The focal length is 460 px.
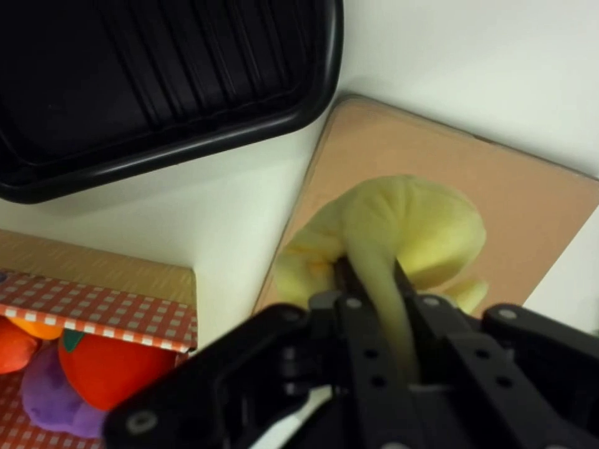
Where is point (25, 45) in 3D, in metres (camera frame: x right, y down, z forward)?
(-0.164, -0.107, 0.267)

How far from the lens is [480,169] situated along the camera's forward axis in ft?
0.924

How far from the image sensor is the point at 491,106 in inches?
10.93

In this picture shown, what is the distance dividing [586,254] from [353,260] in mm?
249

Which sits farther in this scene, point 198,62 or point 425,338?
point 198,62

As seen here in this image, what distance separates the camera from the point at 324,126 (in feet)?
0.927

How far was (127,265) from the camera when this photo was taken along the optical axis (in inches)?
12.67

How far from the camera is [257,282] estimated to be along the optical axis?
0.345 meters

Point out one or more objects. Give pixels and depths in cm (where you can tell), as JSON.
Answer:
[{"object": "wooden board", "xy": [527, 206], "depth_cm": 29.2}, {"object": "black pan", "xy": [128, 80], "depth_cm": 27.6}, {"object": "toy banana", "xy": [409, 215]}, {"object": "checked box", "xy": [78, 302], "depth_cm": 25.5}]

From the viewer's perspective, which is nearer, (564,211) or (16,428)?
(564,211)

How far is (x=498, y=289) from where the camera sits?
1.050ft

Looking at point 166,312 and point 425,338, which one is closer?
point 425,338

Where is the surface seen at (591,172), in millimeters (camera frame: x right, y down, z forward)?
(182, -33, 295)

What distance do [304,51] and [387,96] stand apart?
56 mm

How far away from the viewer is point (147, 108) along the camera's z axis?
0.930ft

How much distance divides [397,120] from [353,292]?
16.1 centimetres

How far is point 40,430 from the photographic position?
34.3 cm

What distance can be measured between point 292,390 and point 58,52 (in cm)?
25.2
